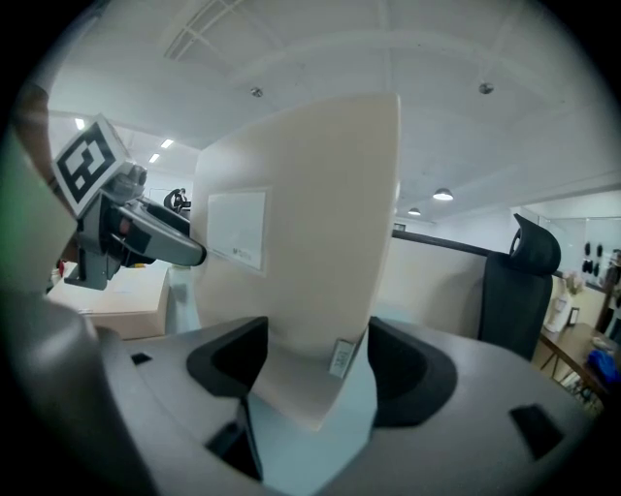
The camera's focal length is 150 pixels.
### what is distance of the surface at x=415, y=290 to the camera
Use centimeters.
45.7

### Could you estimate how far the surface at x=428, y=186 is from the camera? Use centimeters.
439.5

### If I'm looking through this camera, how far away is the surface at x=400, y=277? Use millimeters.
476

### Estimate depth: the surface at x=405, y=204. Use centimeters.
615.8

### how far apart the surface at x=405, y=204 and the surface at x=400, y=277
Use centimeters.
713.1

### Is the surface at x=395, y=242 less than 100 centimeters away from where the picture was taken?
yes

